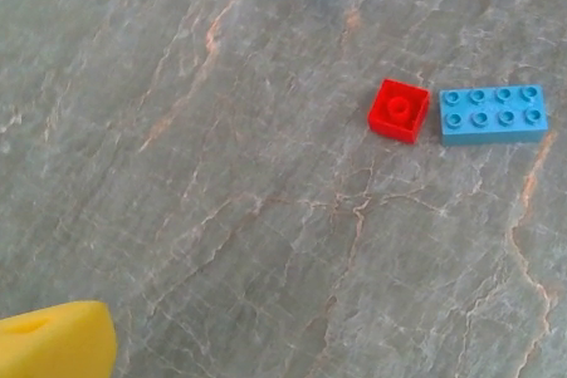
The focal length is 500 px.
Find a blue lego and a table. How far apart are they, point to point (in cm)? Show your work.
Blue lego: pixel (494, 113), depth ≈ 30.9 cm
Table: pixel (181, 217), depth ≈ 33.3 cm
Offset in the image plane ≈ 21.5 cm
Depth offset = 33.3 - 30.9 = 2.4 cm
Distance = √(offset in the image plane² + depth offset²) = √(21.5² + 2.4²) = 21.6 cm
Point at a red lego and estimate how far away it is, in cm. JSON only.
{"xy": [399, 109], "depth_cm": 32.9}
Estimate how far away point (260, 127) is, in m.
0.352
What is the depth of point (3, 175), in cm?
36.8
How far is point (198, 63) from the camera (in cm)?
38.3
